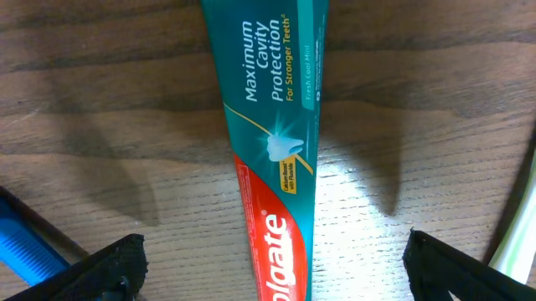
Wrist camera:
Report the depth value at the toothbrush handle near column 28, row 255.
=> Around 10 cm
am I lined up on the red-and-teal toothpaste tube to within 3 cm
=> No
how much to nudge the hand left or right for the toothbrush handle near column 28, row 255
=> Left by 9 cm
